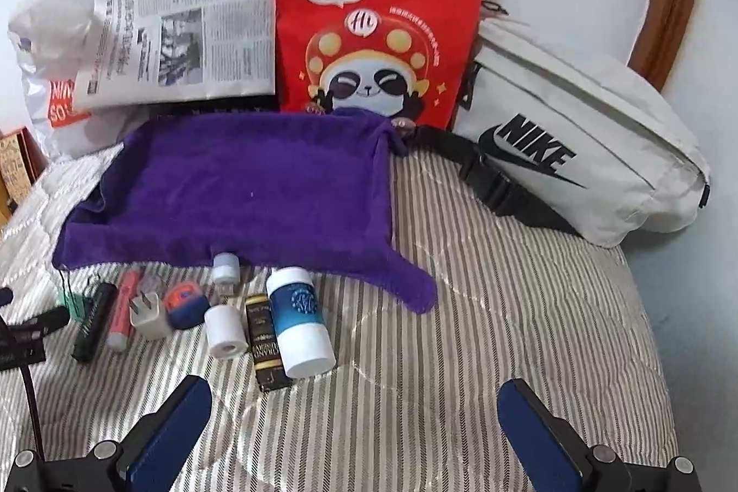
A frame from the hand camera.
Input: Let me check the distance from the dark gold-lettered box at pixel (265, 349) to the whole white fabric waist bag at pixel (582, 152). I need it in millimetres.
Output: 363 mm
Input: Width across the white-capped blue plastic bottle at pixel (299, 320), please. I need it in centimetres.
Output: 3.5 cm
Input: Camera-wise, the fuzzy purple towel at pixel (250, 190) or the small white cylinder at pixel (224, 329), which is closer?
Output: the small white cylinder
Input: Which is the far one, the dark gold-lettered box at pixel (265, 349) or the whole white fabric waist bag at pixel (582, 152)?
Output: the whole white fabric waist bag
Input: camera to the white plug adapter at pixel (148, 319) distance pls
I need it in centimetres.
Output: 22.2 cm
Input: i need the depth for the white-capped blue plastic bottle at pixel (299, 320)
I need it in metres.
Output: 0.224 m
